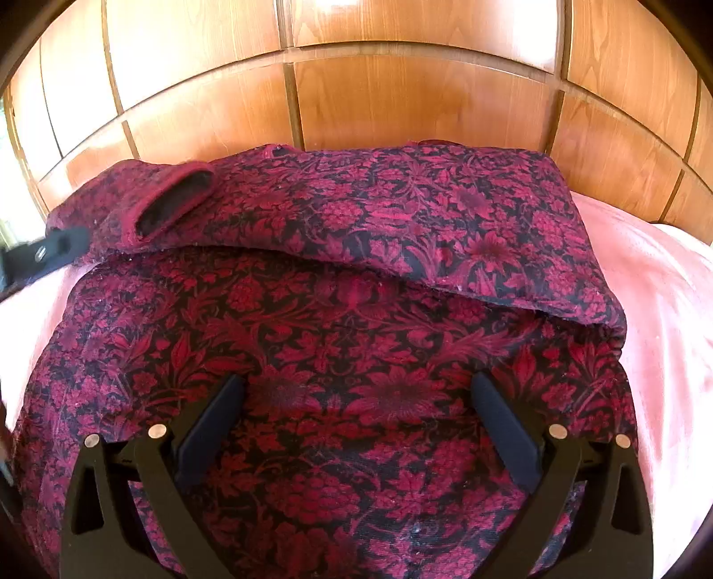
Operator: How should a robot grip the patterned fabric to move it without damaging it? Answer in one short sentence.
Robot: Pinch a folded edge gently and lift slowly so the cloth doesn't snag or tear.
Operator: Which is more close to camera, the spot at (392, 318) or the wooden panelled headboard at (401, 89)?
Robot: the spot at (392, 318)
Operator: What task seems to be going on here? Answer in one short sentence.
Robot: A piece of patterned fabric seems to be being folded.
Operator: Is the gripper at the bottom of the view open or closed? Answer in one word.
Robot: Open
